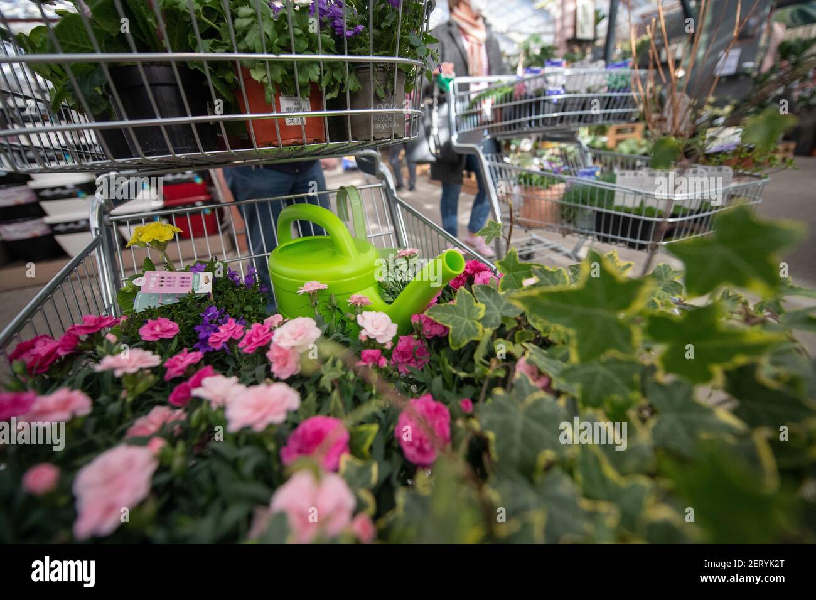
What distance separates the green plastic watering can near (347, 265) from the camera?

29.2 in

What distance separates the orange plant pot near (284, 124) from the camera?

26.5 in

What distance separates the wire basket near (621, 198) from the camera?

53.5 in

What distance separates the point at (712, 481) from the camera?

13.8 in

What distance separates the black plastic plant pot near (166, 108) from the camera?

24.5 in

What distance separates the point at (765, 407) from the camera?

16.5 in

